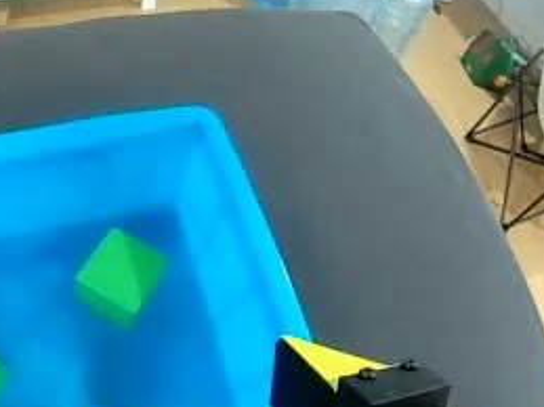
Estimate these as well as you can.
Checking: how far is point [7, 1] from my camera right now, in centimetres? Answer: ~123.3 cm.
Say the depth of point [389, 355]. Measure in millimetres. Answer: ~235 mm.
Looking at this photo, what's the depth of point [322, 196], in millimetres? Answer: ~276 mm.
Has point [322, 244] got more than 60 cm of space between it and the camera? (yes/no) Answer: No.
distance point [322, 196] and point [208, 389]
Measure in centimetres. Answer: ~13.5 cm.
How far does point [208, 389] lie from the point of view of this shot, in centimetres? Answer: ~19.2 cm.
